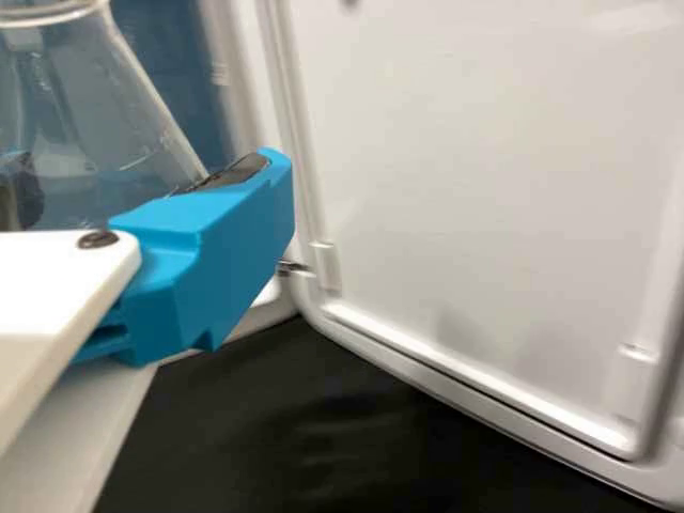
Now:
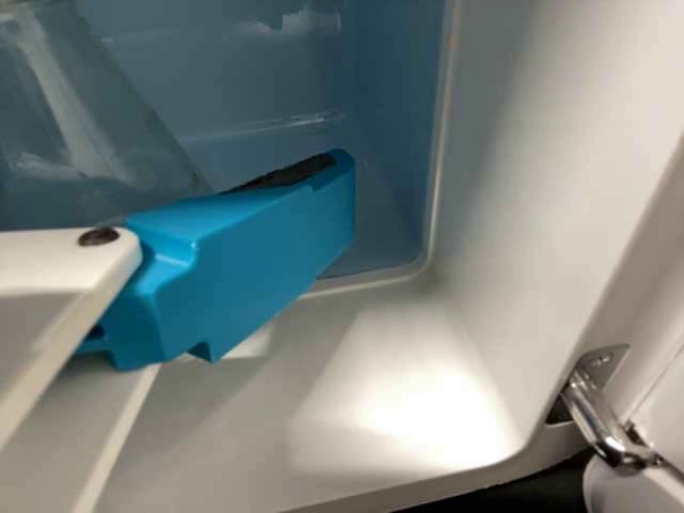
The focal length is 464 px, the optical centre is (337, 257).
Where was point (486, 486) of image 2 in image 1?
[278, 320]
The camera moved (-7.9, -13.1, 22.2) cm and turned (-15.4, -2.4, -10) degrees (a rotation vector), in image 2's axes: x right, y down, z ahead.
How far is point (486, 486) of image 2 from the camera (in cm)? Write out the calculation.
Same point in image 1: (278, 320)
Lens distortion: small
With the camera's turn undone = (278, 320) rotated by (15.4, 2.4, 10) degrees = (298, 186)
Disparity in y = 186 - 486 = -300 px
Pixels from centre = 186 - 257 = -71 px
Depth = (focal length · move down - pixels from centre · move ahead) / disparity = (464 · (-13.1) - (-71) · 22.2) / (-300) = (-6078.4 - (-1576.2)) / (-300) = -4502.2 / (-300) = 15.0 cm
